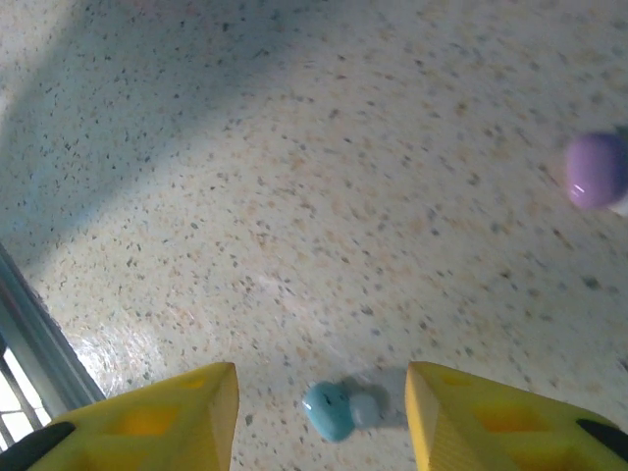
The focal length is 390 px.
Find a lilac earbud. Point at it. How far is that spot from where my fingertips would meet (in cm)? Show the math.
Where the fingertips would meet: at (321, 382), depth ≈ 9.3 cm
Lilac earbud: at (594, 169), depth ≈ 10.2 cm
Ahead = object depth − fingertip depth = 10.2 − 9.3 = 0.9 cm
Right of the fingertips ≈ 7.3 cm
Down from the fingertips ≈ -5.3 cm
Straight-line distance = √(ahead² + right² + down²) = √(0.9² + 7.3² + (-5.3)²) = 9.1 cm
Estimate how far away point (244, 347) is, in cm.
16.5
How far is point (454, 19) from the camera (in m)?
0.132
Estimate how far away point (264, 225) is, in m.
0.163
